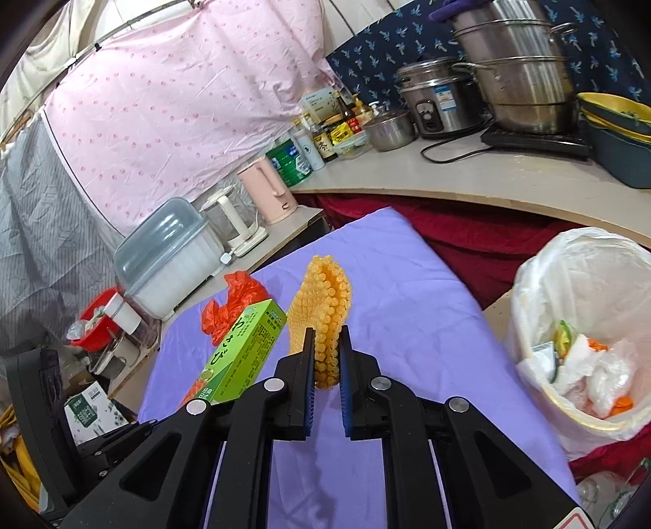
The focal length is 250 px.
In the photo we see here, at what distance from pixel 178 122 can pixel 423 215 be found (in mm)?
955

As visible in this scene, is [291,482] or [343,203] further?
[343,203]

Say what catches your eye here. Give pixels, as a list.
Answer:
- orange foam net [325,301]
- trash bin [586,326]

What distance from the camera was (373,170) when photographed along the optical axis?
698 mm

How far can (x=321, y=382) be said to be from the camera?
0.10 m

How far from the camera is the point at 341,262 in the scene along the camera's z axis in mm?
470

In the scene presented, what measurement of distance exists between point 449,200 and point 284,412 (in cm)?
60.3

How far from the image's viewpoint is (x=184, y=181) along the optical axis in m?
0.84

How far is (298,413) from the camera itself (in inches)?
2.69

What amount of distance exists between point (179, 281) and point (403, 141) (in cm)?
89.2

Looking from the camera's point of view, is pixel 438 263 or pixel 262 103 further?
pixel 262 103

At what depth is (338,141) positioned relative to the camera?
1.01 meters

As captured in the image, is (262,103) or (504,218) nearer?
(504,218)

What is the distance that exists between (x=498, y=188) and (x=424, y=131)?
17.23 inches

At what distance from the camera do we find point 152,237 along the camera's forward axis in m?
0.71

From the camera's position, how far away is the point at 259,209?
91.5cm

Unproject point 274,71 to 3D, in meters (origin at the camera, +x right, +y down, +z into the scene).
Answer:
(-0.245, -0.935, 0.873)

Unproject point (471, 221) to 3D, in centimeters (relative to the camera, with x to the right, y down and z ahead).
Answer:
(32.3, -11.8, 49.2)
